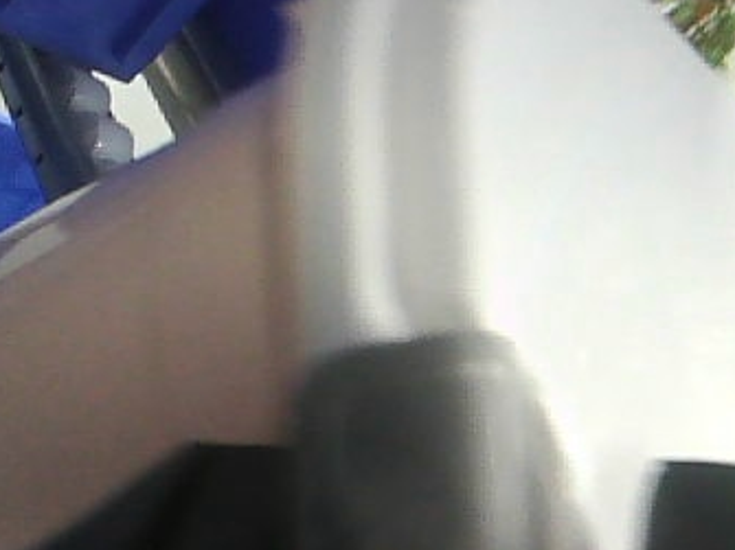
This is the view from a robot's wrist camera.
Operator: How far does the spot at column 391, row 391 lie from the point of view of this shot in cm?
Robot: 10.7 cm.
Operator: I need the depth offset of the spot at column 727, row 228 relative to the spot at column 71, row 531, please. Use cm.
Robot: 9.7 cm.
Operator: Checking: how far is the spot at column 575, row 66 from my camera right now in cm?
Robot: 15.2 cm.
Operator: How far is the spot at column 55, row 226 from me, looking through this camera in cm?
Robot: 17.2 cm.
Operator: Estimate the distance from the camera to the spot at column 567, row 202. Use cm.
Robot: 14.2 cm.
